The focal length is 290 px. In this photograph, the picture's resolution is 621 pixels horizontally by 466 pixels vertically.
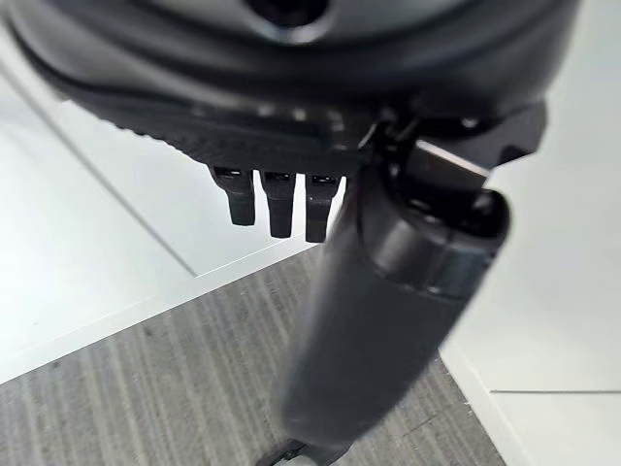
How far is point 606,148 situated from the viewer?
0.204 meters

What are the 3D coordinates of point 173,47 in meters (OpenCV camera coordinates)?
(-0.020, -0.026, 0.039)

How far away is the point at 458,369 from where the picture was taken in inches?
22.88

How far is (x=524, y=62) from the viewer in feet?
0.148

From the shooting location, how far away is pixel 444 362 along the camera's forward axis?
586 millimetres

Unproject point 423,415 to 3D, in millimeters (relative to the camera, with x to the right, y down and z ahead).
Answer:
(185, 321, 551)

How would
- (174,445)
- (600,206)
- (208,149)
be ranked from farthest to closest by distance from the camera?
(174,445) → (600,206) → (208,149)

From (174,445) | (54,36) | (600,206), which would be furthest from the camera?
(174,445)

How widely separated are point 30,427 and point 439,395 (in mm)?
778

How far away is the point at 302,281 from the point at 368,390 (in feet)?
1.967

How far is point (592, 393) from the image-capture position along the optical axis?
315mm

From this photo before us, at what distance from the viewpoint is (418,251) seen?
51 mm

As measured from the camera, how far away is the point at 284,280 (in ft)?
2.167

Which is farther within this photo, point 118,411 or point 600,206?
point 118,411

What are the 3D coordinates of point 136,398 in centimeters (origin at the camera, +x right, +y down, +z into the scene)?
(-36.5, 30.1, 57.1)

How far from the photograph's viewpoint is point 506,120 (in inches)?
2.03

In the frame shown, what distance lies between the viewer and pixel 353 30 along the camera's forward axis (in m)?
0.039

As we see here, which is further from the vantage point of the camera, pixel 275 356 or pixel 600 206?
pixel 275 356

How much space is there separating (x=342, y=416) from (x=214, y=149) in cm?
7.5

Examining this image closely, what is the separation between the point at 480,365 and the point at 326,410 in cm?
55.8

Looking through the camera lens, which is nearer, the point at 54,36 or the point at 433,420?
the point at 54,36

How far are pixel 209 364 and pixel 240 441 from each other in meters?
0.153

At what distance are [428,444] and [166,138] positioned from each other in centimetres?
64.7
